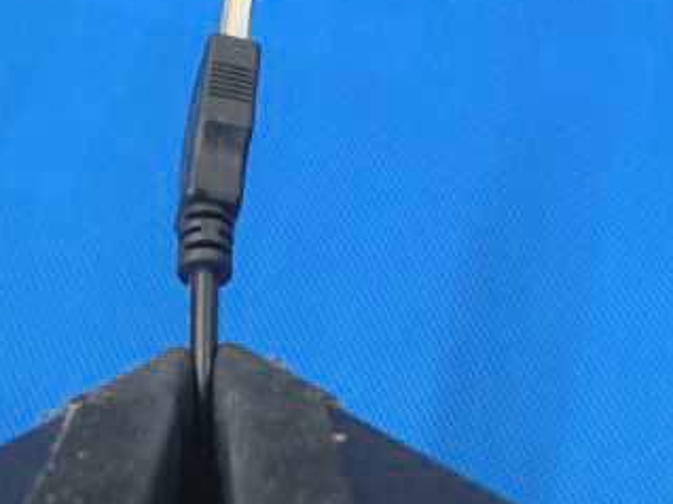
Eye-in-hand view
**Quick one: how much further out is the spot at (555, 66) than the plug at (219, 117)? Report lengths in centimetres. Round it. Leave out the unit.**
14

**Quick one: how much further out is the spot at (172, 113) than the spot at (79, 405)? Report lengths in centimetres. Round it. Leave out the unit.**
15

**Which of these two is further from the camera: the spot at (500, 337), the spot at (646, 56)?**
spot at (646, 56)

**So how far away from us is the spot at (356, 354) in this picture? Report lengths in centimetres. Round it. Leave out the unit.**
25

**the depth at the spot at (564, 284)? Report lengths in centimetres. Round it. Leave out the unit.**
27

